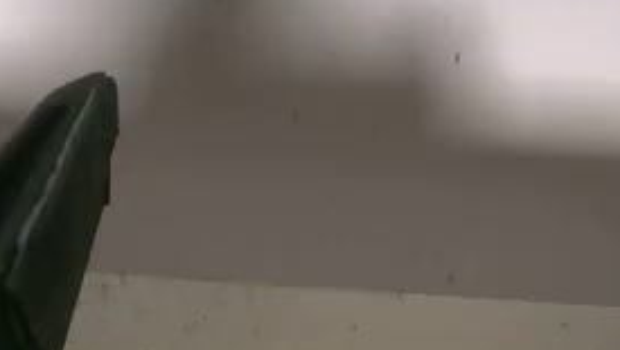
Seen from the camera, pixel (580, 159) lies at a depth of 0.27 metres.
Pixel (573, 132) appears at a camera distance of 0.27 metres.
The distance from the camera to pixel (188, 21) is 0.28 metres.
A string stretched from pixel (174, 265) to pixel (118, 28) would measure 0.09 metres.
